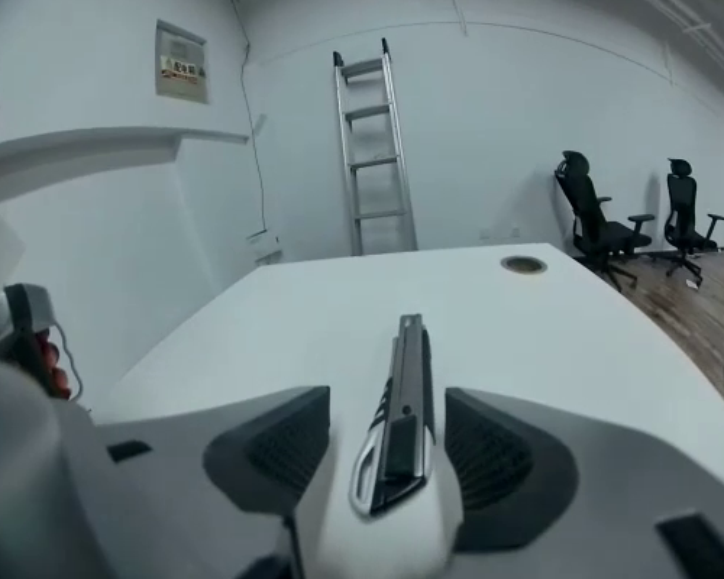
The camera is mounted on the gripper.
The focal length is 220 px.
### Estimate the camera's range to the spot at (x=443, y=175). A rough figure will do.
1.5 m

### Estimate the camera's range to the spot at (x=530, y=141). A rough figure will do.
1.3 m

### Estimate the camera's range to the spot at (x=568, y=403). A rough figure will do.
0.1 m

### Estimate the camera's range to the spot at (x=346, y=162). A rough figure will do.
1.4 m

### Estimate the camera's range to the spot at (x=477, y=186). A rough figure will do.
1.5 m

### Estimate the camera's range to the spot at (x=322, y=183). A rough figure will do.
1.7 m

### camera to the spot at (x=451, y=210) distance pls
A rough figure will do.
1.7 m

### So how far is the spot at (x=477, y=186) from the spot at (x=568, y=403)? A rough figure will do.
1.9 m

